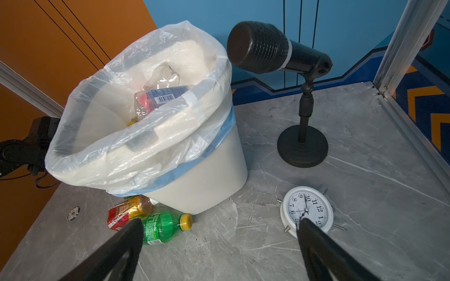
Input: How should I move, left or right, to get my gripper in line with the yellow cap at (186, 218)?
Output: left
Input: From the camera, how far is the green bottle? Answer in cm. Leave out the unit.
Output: 34.3
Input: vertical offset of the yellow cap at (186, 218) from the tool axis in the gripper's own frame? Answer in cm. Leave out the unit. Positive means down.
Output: +22.1
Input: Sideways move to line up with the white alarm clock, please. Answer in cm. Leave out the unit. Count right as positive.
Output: +16.4
